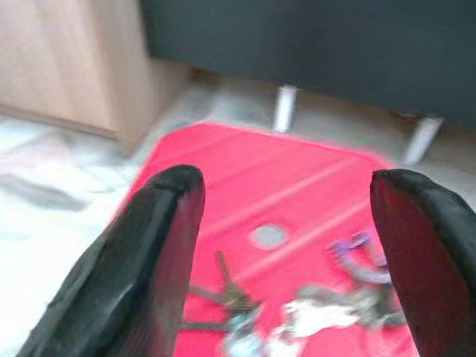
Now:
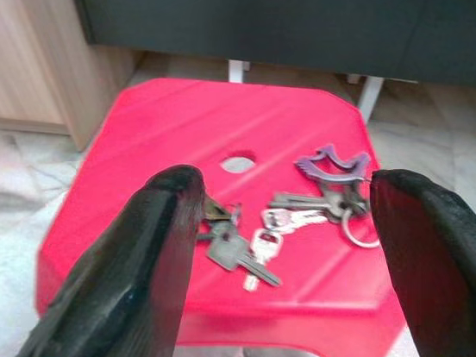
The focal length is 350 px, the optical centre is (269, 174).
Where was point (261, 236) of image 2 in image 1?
[279, 337]
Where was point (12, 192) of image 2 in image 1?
[59, 190]
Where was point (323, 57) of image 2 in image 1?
[378, 94]
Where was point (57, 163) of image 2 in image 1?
[103, 166]
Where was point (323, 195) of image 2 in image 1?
[353, 294]
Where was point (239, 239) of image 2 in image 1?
[254, 336]
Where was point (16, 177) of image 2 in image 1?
[65, 175]
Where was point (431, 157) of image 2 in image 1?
out of view
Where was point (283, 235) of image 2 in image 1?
[303, 338]
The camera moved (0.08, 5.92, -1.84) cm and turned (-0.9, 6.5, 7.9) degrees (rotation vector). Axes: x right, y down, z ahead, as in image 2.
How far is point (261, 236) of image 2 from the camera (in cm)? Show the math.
In image 1: (279, 337)
Lens distortion: small
Corrected for the turn = (279, 337) rotated by (0.9, -6.5, -7.9) degrees = (261, 330)
Disparity in y = 330 - 236 = 94 px
Pixels from centre = 330 - 174 = 156 px
Depth = (focal length * move down - pixels from centre * move ahead) / disparity = (350 * 5.92 - 156 * (-1.84)) / 94 = (2072 - (-287.04)) / 94 = 2359.04 / 94 = 25.1 cm
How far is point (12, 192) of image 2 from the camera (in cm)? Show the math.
In image 1: (59, 190)
Lens distortion: small
Corrected for the turn = (59, 190) rotated by (0.9, -6.5, -7.9) degrees = (6, 219)
Disparity in y = 219 - 192 = 27 px
Pixels from centre = 219 - 174 = 45 px
Depth = (focal length * move down - pixels from centre * move ahead) / disparity = (350 * 5.92 - 45 * (-1.84)) / 27 = (2072 - (-82.8)) / 27 = 2154.8 / 27 = 79.8 cm
